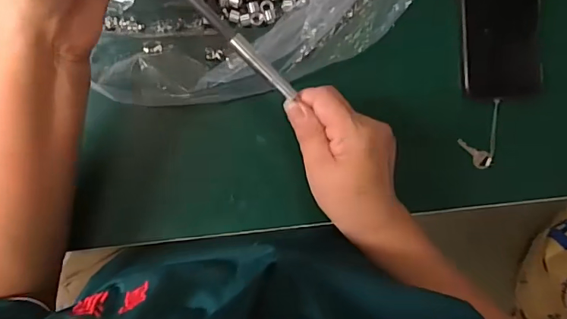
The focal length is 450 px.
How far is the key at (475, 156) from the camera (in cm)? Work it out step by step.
Edge pixels: (457, 143), (493, 157)
Physical size ~ 3.8 cm
Size in the image = sqrt((493 - 457)**2 + (157 - 143)**2) = 39 px
Distance = focal length * physical size / size in the image = 450 * 3.8 / 39 = 43.8 cm
